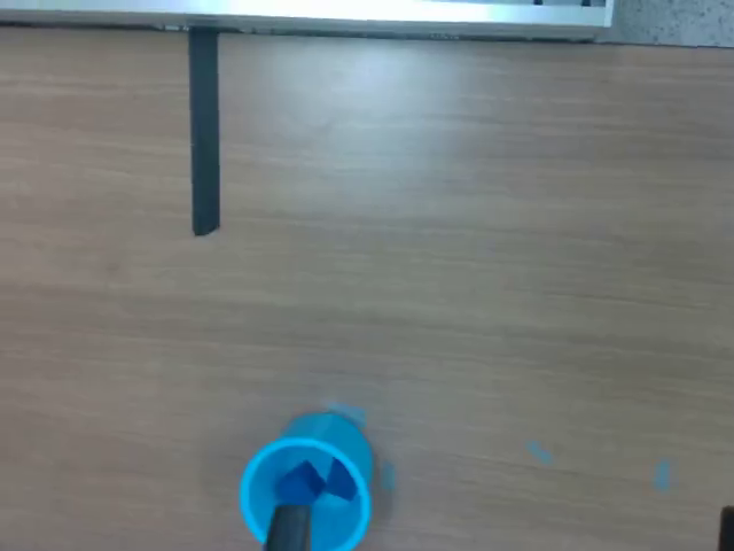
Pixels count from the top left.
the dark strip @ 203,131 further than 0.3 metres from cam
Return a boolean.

true

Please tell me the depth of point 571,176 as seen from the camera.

Its depth is about 52.1 centimetres.

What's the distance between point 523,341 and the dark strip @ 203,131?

About 30.2 centimetres.

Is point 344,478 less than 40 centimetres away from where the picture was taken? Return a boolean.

false

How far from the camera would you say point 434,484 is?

I'd say 58.4 centimetres.

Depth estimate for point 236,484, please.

The depth is 61.2 centimetres.

